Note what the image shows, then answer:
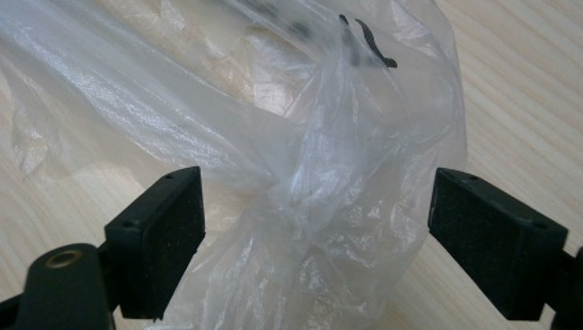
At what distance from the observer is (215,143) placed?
162 mm

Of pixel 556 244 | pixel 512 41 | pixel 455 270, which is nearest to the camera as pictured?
pixel 556 244

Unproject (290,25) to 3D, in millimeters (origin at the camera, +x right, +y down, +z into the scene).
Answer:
(0, -84, 181)

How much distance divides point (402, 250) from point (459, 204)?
8.1cm

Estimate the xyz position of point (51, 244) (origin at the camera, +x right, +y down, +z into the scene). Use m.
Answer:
(-0.135, 0.045, 0.167)

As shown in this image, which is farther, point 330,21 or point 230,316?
point 330,21

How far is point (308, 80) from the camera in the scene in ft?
0.575

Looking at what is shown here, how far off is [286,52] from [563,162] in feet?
0.539

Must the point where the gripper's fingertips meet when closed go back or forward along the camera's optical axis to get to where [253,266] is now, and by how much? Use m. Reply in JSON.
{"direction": "forward", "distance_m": 0.044}

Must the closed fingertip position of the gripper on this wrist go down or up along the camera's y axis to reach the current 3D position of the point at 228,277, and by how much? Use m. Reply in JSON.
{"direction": "down", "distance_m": 0.053}

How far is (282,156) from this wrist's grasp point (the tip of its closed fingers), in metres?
0.053

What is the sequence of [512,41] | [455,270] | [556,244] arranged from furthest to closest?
[512,41] → [455,270] → [556,244]

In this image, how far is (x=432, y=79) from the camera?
171mm

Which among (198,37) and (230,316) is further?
(198,37)

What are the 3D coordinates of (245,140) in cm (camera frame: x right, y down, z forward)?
(-2.5, -1.3, 16.3)

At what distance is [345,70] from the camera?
0.173 m

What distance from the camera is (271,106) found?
0.175 metres

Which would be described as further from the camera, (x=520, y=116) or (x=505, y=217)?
(x=520, y=116)

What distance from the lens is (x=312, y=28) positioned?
7.07 inches

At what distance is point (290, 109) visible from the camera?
0.567ft

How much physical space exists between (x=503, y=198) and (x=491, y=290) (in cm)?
2.2

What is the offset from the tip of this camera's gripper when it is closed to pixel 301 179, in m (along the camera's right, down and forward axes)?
(-0.003, 0.001, 0.046)

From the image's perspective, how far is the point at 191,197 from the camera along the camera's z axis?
0.087 m

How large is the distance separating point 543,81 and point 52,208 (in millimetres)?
290

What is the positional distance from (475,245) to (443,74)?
0.126 metres

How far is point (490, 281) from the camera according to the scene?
0.072 meters

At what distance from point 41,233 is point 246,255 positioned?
0.390 feet
